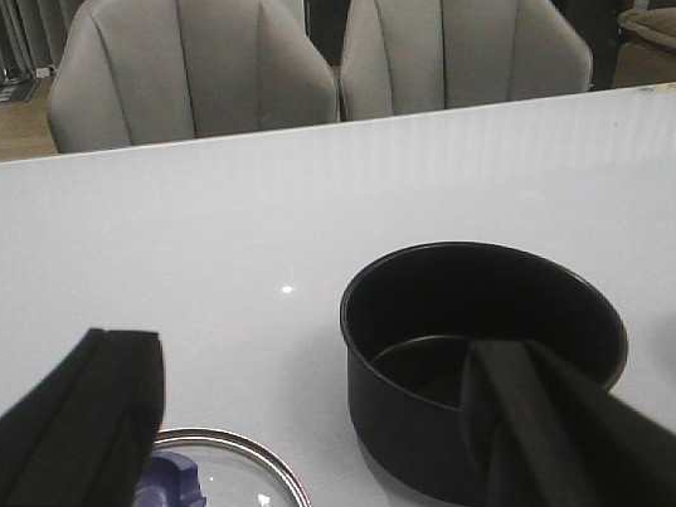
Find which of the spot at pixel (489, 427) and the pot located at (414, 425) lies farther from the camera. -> pot located at (414, 425)
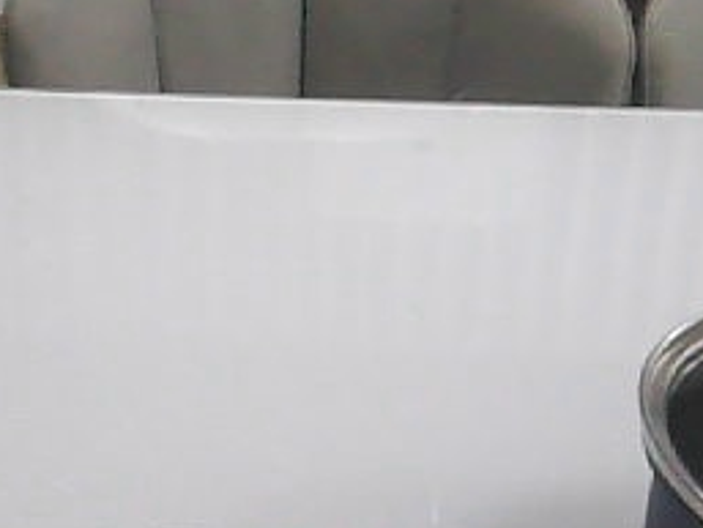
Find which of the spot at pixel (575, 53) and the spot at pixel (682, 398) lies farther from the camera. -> spot at pixel (575, 53)
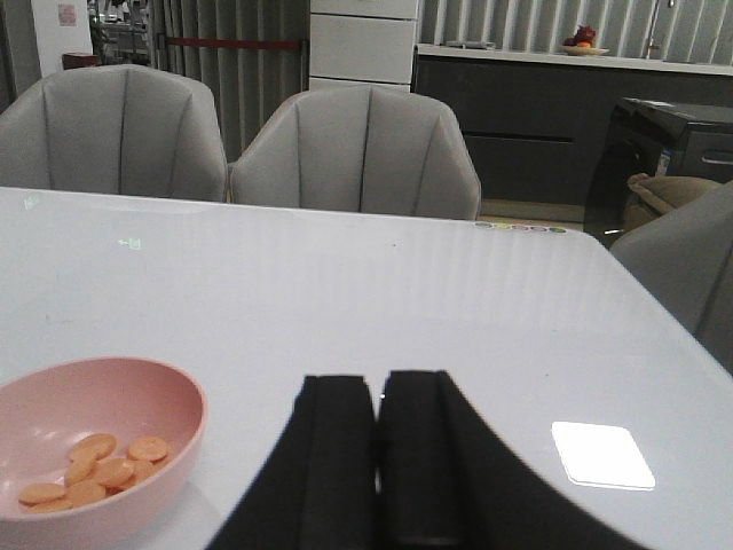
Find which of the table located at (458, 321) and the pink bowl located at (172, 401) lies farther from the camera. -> table
